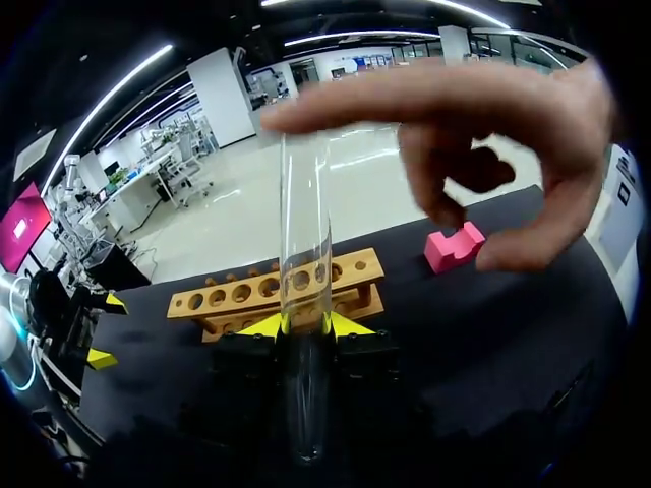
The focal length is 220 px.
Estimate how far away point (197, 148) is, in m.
4.334
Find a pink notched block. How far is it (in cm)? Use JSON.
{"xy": [446, 253], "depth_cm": 22.4}
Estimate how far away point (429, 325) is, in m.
0.202
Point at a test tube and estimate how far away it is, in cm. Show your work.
Pixel: (306, 253)
Opposite edges: (281, 299), (331, 299)
Size in pixels = 331 - 281 = 50 px
True size: about 2.5 cm
Depth = focal length * true size / size in pixels = 220 * 2.5 / 50 = 11.0 cm
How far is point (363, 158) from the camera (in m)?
2.416
